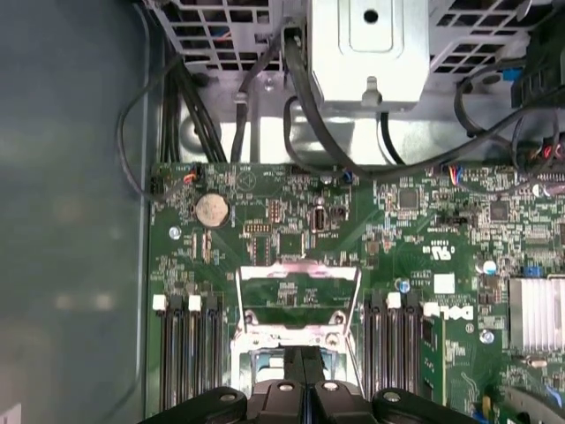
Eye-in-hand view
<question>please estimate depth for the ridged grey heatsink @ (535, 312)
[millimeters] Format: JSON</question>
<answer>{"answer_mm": 208}</answer>
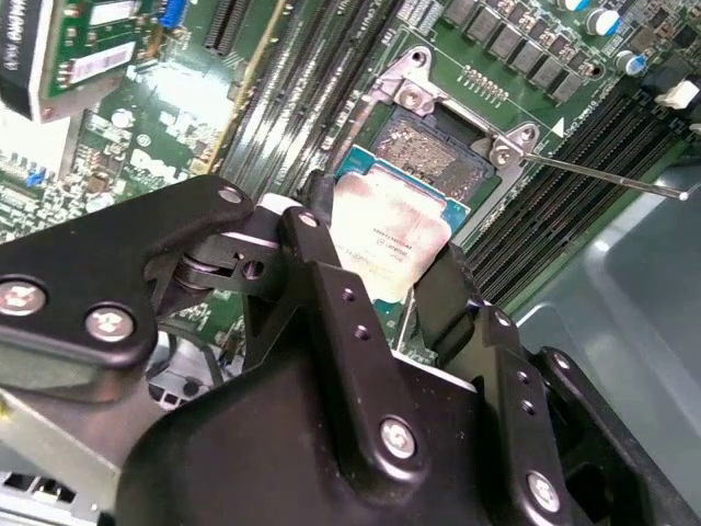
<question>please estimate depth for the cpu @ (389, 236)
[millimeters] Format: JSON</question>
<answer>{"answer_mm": 150}</answer>
